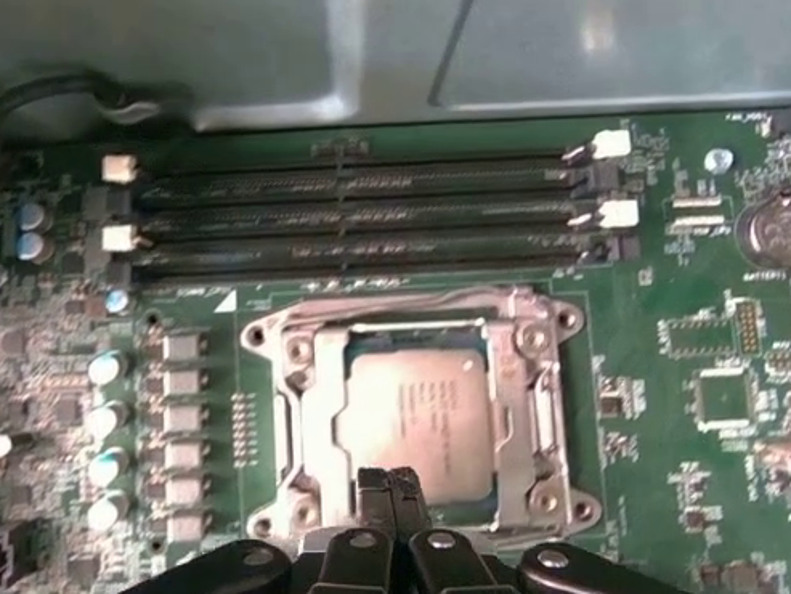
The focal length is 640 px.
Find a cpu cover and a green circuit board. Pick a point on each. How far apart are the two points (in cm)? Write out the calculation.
Cpu cover: at (544, 400), depth ≈ 18.4 cm
Green circuit board: at (729, 400), depth ≈ 18.9 cm
Gap in the image plane ≈ 5.8 cm
Depth gap = 18.9 − 18.4 = 0.5 cm
Total distance = √(gap in the image plane² + depth gap²) = √(5.8² + 0.5²) = 5.8 cm
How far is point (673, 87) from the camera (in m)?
0.18
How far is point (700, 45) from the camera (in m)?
0.15
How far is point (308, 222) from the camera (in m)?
0.20
